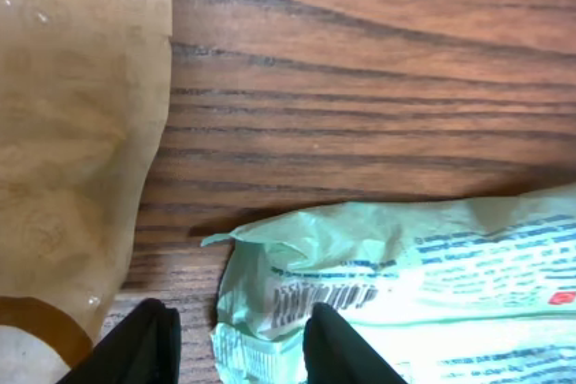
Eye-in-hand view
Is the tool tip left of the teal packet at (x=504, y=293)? yes
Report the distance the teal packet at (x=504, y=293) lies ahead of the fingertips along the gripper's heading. 10 millimetres
